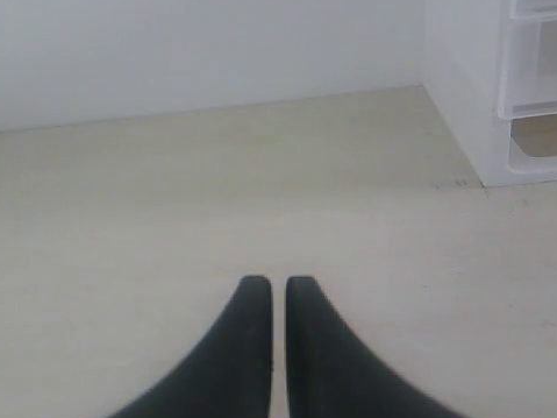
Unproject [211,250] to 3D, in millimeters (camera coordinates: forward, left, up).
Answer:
(420, 49, -30)

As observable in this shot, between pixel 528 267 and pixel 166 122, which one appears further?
pixel 166 122

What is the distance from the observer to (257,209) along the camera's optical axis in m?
0.458

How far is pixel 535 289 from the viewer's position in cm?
34.8

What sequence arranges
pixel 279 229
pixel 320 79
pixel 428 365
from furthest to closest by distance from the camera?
pixel 320 79
pixel 279 229
pixel 428 365

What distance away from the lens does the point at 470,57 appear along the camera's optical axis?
0.447 metres

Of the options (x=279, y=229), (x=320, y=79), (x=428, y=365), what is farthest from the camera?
(x=320, y=79)

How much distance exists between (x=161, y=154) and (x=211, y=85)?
0.106 m

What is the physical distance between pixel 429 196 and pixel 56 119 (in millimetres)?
423

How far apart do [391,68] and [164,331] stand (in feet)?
1.271

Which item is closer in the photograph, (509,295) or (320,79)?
(509,295)

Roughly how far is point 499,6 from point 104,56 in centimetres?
39.6

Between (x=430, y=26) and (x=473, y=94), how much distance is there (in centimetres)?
13.5

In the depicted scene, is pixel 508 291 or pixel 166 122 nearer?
pixel 508 291

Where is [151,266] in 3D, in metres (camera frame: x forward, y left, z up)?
(0.413, 0.091, -0.041)

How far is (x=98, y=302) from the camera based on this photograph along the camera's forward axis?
0.388m

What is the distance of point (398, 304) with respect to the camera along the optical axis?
1.152ft

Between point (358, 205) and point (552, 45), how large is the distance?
175 millimetres

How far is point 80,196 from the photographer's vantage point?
0.511m

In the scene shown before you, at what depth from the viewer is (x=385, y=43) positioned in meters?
0.593

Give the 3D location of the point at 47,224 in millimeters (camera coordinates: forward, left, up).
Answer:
(479, 192, -12)

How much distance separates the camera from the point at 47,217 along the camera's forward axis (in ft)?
1.602

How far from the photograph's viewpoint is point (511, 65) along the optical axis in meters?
0.392
